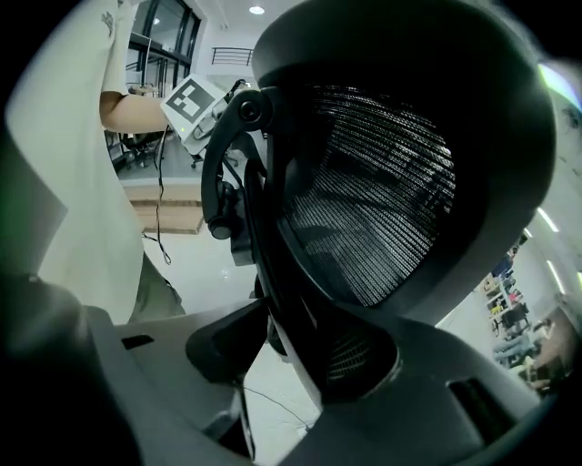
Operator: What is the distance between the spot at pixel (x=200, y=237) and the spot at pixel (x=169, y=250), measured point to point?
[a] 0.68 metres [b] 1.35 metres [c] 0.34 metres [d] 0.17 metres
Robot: c
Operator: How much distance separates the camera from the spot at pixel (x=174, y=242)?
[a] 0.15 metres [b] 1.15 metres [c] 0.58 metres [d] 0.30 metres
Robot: b
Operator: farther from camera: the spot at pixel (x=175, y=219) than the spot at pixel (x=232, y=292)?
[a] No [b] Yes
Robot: b
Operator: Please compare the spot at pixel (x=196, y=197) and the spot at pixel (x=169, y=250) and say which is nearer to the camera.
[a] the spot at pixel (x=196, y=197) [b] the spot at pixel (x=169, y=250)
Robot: b
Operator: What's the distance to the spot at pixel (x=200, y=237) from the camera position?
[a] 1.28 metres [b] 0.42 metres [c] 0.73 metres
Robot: a
